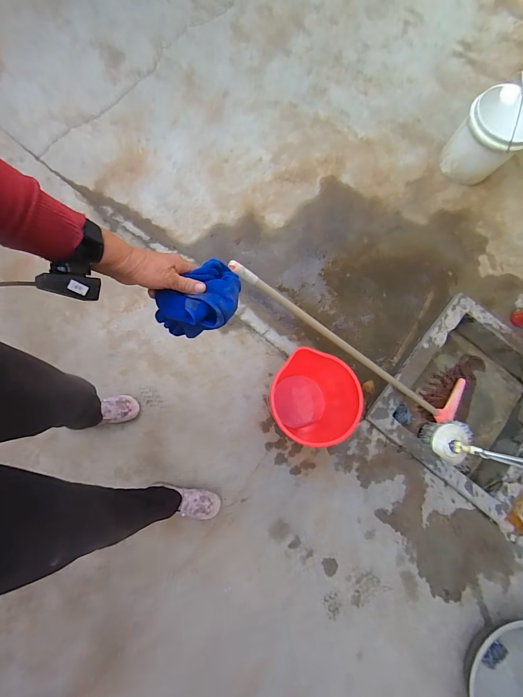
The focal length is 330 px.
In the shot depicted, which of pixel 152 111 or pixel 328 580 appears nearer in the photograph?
pixel 328 580

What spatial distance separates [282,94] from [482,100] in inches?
29.75

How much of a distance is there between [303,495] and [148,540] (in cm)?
53.8

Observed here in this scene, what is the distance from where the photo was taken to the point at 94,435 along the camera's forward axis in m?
1.112

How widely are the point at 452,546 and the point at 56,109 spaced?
7.424 ft

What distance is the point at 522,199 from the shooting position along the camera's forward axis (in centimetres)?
149.6

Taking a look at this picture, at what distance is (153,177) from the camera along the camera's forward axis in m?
1.356

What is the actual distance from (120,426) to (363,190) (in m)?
1.374

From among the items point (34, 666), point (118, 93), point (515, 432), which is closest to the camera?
point (34, 666)

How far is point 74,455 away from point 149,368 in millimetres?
385

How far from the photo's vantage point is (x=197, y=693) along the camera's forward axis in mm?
1015

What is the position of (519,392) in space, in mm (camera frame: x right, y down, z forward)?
(1032, 184, 1419)

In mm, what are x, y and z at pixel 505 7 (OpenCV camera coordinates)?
(1095, -1552, 1604)

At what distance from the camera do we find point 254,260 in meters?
1.359

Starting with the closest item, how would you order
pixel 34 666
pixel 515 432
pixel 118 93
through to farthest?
1. pixel 34 666
2. pixel 515 432
3. pixel 118 93

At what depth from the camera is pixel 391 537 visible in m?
1.132

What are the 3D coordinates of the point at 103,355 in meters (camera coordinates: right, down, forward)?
(-0.596, 0.028, 1.186)

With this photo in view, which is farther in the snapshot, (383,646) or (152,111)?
(152,111)

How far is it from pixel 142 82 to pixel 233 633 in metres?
2.137

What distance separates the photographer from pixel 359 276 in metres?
1.384

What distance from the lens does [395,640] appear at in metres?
1.081

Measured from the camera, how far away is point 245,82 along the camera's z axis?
149.2 cm
